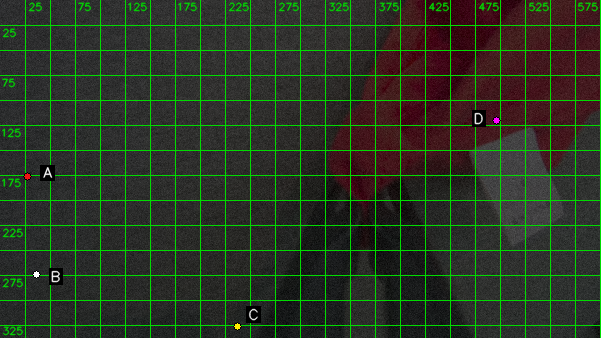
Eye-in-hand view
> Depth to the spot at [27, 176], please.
113 mm
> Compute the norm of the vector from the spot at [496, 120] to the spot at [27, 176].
136 mm
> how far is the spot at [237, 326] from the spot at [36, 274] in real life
55 mm
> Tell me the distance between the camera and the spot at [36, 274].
111 mm
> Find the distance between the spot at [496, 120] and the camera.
119 mm
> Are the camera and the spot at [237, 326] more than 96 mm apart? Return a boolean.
true
